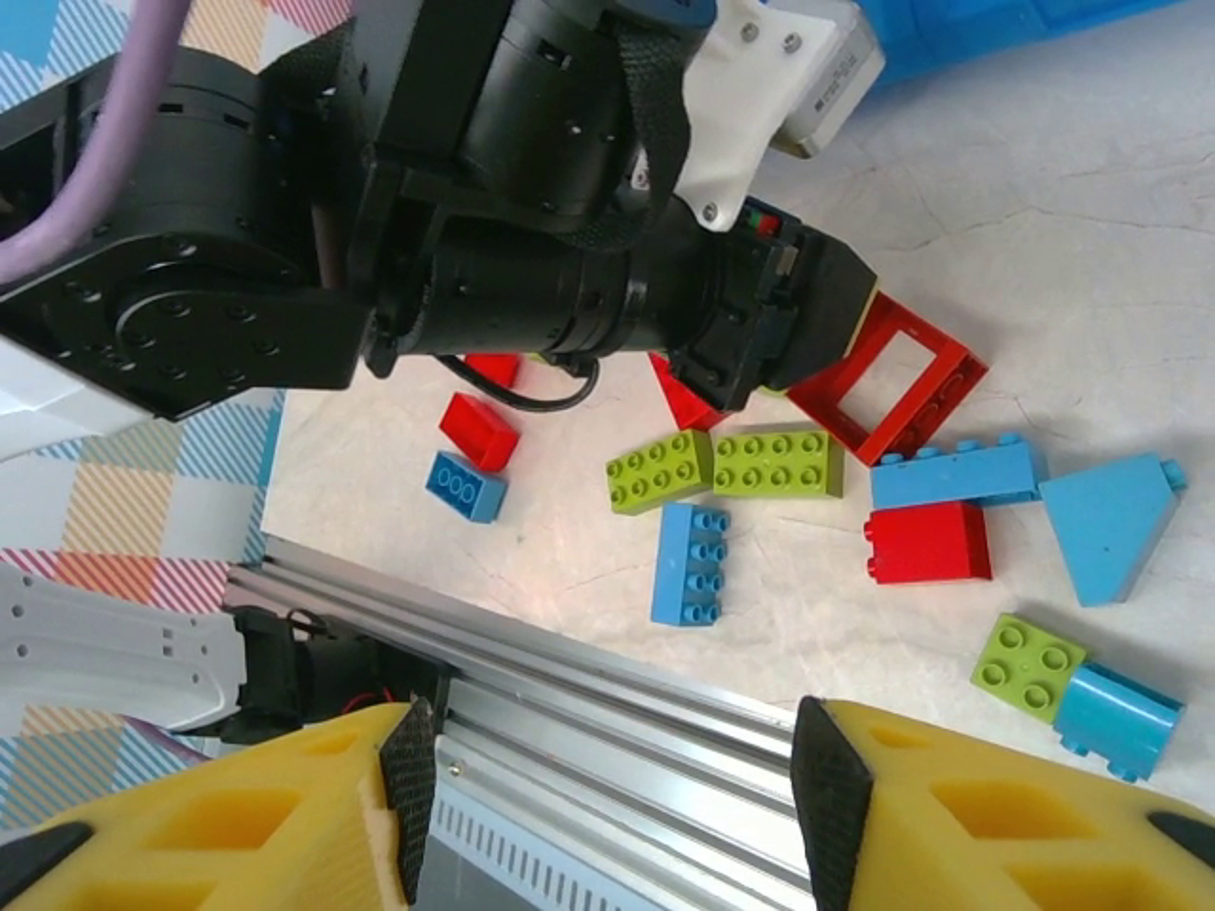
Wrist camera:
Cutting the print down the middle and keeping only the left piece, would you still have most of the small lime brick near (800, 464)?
no
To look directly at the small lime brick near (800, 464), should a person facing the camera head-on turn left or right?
left
